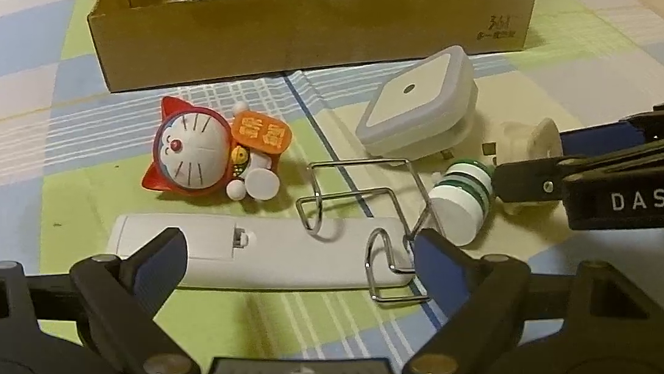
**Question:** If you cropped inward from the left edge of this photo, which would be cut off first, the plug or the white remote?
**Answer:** the white remote

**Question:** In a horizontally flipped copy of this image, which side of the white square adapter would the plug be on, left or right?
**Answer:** left

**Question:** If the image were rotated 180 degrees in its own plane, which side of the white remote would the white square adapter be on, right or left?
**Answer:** left

